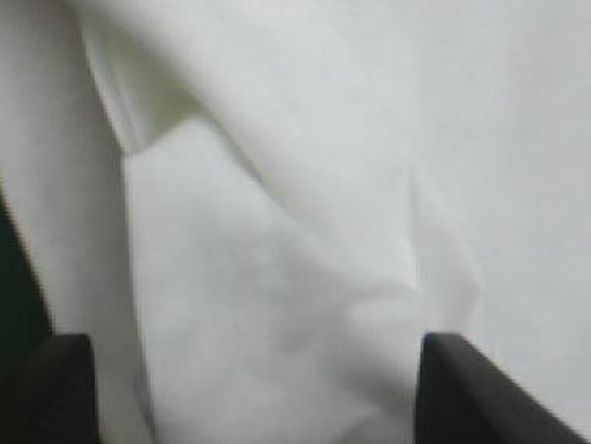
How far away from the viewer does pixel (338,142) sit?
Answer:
Approximately 15.1 cm.
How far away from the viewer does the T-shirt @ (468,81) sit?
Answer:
Approximately 17.1 cm.
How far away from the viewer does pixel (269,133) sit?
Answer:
Approximately 14.0 cm.
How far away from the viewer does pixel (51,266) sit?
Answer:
Approximately 14.9 cm.
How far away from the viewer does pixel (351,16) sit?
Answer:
Approximately 16.3 cm.
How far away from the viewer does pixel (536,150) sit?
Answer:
Approximately 17.7 cm.
